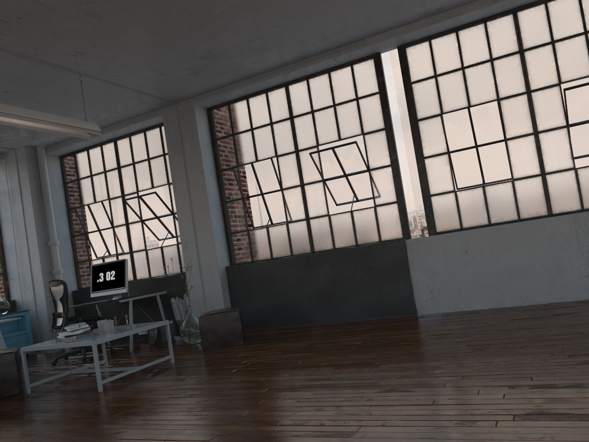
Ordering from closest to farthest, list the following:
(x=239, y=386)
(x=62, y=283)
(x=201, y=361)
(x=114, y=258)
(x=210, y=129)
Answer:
(x=239, y=386) → (x=201, y=361) → (x=62, y=283) → (x=210, y=129) → (x=114, y=258)

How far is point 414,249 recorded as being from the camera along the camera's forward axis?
5955 mm

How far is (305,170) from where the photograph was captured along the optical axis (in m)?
6.72

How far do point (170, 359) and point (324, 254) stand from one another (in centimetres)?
226

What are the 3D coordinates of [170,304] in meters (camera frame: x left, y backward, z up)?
(1.82, -7.49, -1.23)

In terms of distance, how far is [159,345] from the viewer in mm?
6789

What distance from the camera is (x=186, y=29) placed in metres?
5.08

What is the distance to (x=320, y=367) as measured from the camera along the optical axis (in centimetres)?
403

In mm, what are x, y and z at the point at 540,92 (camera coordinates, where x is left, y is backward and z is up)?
(-2619, -5508, 1365)

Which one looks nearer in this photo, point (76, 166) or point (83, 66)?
point (83, 66)

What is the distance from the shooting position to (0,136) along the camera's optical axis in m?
7.42

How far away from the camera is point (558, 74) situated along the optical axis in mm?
5420

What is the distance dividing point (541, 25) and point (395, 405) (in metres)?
4.59

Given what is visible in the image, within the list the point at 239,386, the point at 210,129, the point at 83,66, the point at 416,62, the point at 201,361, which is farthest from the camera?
the point at 210,129

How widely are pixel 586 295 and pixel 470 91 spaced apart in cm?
250

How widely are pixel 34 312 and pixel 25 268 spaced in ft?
2.33

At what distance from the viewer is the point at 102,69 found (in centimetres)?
570

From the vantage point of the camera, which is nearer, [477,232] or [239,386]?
[239,386]

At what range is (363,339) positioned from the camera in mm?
4922

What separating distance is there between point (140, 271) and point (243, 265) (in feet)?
6.52

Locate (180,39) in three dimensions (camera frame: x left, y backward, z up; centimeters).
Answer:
(116, -528, 185)

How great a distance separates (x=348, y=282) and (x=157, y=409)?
3.26 metres

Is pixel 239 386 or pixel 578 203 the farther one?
pixel 578 203
